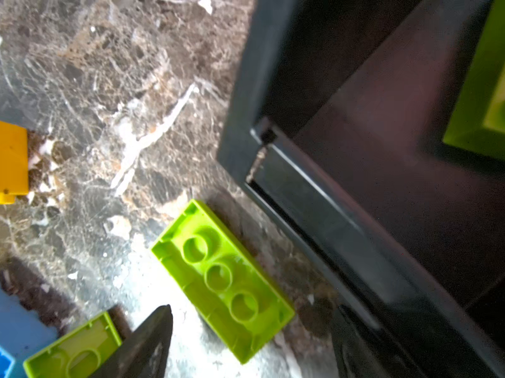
Suppose the image is mirrored across its horizontal midline. Is the blue brick @ (11, 341) then left or right of centre?
A) right B) left
B
With x increasing rightward, is the step dx from the lime green brick @ (72, 357) to the image centre positive?
A) no B) yes
B
Measuring the blue brick @ (11, 341)'s sideways offset from the gripper along the camera's right-to-left axis, is it positive or negative?
A) positive B) negative
A
